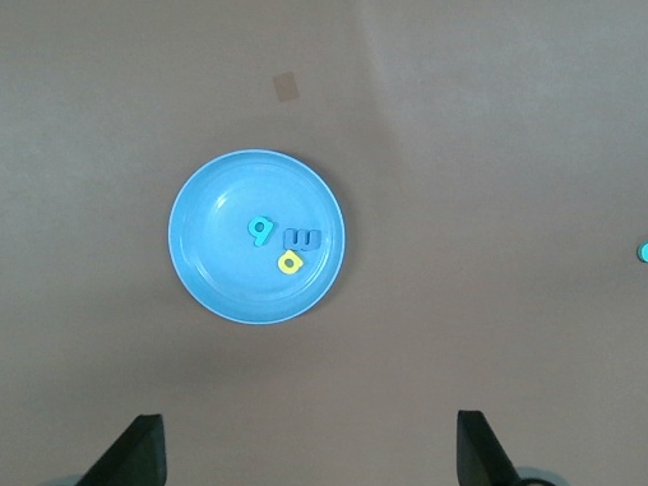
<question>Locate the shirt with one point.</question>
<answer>This photo doesn't show any shirt.</answer>
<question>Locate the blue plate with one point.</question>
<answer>[218, 276]</answer>
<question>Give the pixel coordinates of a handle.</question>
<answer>I'd need a view that shows the handle, and this one doesn't.</answer>
